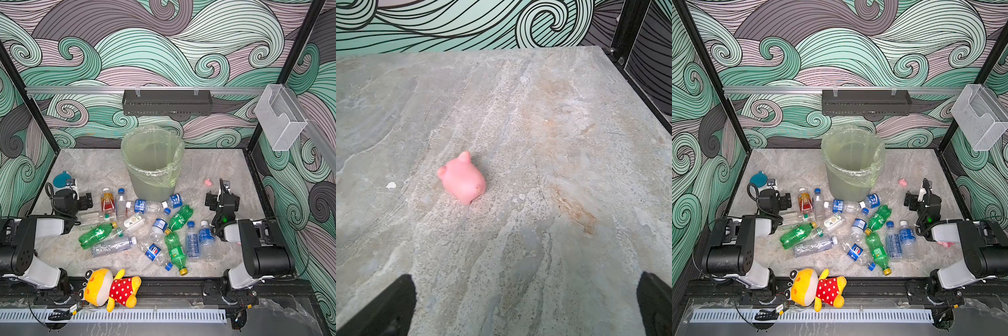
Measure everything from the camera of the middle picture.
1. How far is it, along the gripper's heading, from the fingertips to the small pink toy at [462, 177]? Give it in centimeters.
10.3 cm ahead.
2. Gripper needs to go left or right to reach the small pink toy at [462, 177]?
From what I can see, left.
